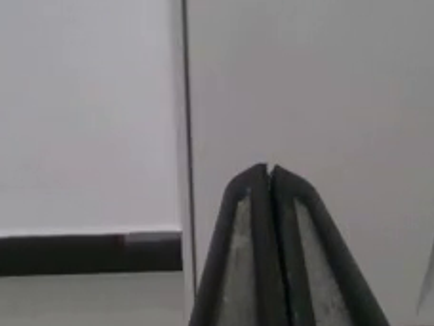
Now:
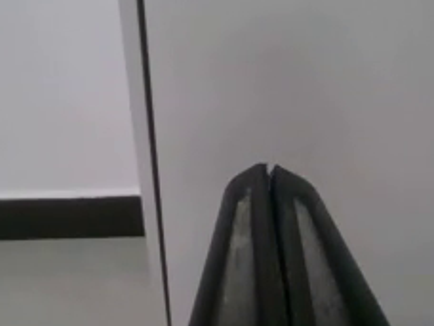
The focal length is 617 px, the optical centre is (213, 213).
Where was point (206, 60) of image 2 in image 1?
[236, 72]
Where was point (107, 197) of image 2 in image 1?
[142, 232]
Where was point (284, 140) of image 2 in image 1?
[289, 133]
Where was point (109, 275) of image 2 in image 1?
[139, 298]
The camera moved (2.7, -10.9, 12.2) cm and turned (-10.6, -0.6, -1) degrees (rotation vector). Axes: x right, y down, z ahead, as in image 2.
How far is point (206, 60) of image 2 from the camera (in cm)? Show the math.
Same point in image 1: (236, 72)
Lens distortion: small
With the camera's turn undone = (236, 72) rotated by (10.6, 0.6, 1) degrees = (248, -55)
Shift in y = -55 − 60 = -115 px
Pixels from centre = -55 − 213 = -268 px
Depth = (focal length × move down − pixels from centre × move ahead) ÷ shift = (617 × (-10.9) − (-268) × 12.2) ÷ (-115) = (-6725.3 − (-3269.6)) ÷ (-115) = -3455.7 ÷ (-115) = 30.0 cm
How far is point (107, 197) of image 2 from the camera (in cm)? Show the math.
Same point in image 1: (142, 232)
Lens distortion: small
With the camera's turn undone = (142, 232) rotated by (10.6, 0.6, 1) degrees = (148, 116)
Shift in y = 116 − 197 = -81 px
Pixels from centre = 116 − 213 = -97 px
Depth = (focal length × move down − pixels from centre × move ahead) ÷ shift = (617 × (-10.9) − (-97) × 12.2) ÷ (-81) = (-6725.3 − (-1183.4)) ÷ (-81) = -5541.9 ÷ (-81) = 68.4 cm
